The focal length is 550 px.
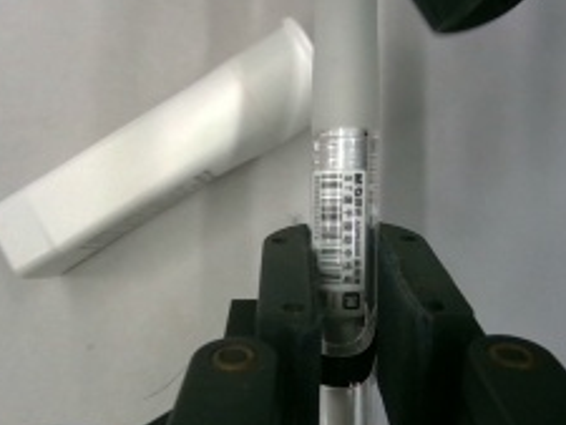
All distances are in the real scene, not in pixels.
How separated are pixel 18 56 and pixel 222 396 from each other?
0.136m

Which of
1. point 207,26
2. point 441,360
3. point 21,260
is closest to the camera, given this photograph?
point 441,360

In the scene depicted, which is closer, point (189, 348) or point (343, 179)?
point (343, 179)

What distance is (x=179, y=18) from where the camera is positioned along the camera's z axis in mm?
157

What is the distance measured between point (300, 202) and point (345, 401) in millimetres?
69

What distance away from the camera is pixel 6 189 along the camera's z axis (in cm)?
15.4

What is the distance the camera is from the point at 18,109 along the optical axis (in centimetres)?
15.7

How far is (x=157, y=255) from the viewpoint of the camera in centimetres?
14.9

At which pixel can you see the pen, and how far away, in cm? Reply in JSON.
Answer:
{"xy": [345, 81], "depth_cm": 8.1}

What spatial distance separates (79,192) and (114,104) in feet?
0.114

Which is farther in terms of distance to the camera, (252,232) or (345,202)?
(252,232)

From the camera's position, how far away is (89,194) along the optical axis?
131mm

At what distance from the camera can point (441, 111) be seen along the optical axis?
0.486 feet

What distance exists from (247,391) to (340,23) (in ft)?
0.178

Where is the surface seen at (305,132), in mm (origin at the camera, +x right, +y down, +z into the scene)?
(6, -22, 150)

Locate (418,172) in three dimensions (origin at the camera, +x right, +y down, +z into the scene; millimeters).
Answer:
(37, -11, 146)

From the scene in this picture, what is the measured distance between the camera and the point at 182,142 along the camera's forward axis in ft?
0.424

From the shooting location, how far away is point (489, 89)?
5.83 inches

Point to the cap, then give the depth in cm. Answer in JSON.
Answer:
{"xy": [23, 237], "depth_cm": 13.1}
